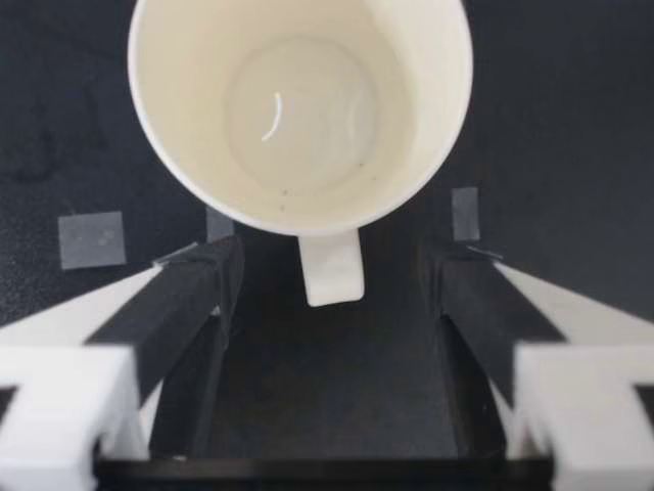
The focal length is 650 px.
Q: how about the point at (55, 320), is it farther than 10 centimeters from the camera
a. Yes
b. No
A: b
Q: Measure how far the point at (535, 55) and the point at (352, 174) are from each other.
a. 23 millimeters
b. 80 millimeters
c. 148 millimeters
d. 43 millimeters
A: b
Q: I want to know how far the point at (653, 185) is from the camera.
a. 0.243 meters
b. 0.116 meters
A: a
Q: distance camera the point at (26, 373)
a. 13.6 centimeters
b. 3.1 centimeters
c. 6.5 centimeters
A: c
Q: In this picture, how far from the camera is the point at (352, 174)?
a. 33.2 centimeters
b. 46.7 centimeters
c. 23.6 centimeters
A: c
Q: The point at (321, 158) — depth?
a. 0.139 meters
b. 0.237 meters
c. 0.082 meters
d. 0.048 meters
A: b
